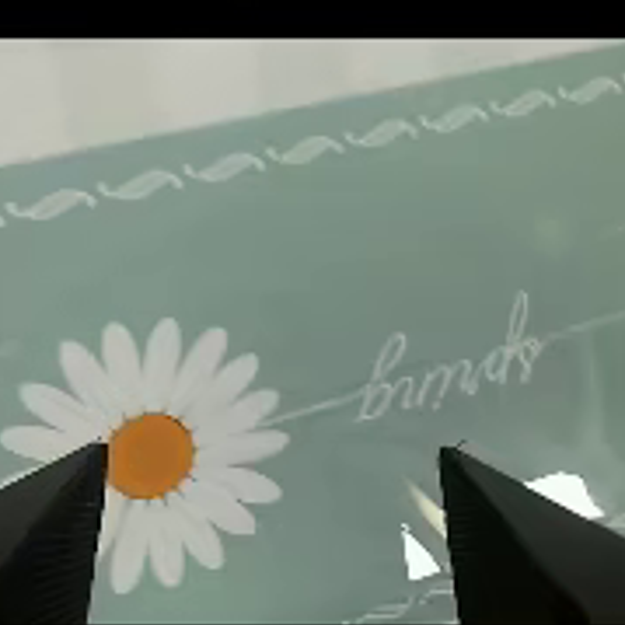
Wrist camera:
<question>From where this photo was taken, how far away is the spot at pixel x=228, y=427, in inches?</question>
<answer>14.2</answer>
<question>Report the point-to-point distance between the spot at pixel x=455, y=221 and the spot at pixel x=413, y=137. Answer in inches.</question>
<answer>1.7</answer>
<question>How far away from the viewer does the spot at pixel x=47, y=200 sit, in inches?</question>
<answer>12.8</answer>
<question>Work out how far the spot at pixel x=455, y=221 is from the camera's viewpoint. Answer in inches.</question>
<answer>15.1</answer>
<question>what depth is the spot at pixel x=413, y=137 at
Answer in inches.</question>
<answer>14.6</answer>
<question>Straight-line distance, the spot at pixel x=228, y=427 to the spot at pixel x=473, y=392, in inches?</question>
<answer>4.7</answer>
<question>In this photo, does the spot at pixel x=581, y=385 lie less than 30 inches from the point the shot was taken from? Return a boolean.</question>
<answer>True</answer>
